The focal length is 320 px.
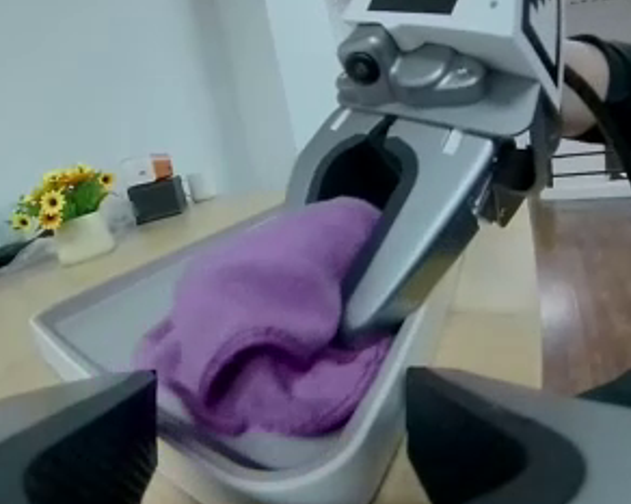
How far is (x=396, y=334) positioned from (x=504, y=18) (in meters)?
0.14

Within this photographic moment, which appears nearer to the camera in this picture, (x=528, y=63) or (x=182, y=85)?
(x=528, y=63)

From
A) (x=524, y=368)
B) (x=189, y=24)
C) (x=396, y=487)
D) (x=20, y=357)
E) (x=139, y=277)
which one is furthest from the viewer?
(x=189, y=24)

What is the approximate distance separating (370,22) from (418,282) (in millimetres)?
122

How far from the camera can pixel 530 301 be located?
17.2 centimetres

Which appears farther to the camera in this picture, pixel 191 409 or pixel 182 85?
pixel 182 85

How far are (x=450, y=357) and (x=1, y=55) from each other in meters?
1.11

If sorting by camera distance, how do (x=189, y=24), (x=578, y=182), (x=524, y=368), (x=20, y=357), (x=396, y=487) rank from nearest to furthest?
(x=396, y=487) < (x=524, y=368) < (x=20, y=357) < (x=189, y=24) < (x=578, y=182)

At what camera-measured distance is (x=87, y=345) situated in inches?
7.32

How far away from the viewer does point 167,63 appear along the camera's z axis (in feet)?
3.23

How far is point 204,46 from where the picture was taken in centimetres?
110.9

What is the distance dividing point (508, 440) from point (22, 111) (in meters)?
1.06

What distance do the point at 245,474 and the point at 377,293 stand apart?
0.08 meters

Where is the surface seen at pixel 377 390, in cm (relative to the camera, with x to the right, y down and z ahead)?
(1.8, 3.9, 8.9)

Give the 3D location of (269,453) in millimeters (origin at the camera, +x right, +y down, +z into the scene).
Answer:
(-15, 71, 105)

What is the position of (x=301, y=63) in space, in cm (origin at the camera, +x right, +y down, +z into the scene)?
(-4.8, -78.7, 123.1)

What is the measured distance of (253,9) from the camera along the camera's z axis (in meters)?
1.07

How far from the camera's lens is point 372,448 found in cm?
8.4

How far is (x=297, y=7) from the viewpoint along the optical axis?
118.9cm

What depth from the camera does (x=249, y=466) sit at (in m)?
0.10

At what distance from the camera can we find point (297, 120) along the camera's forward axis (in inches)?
48.12

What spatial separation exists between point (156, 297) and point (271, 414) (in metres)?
0.18

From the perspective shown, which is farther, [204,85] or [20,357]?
[204,85]
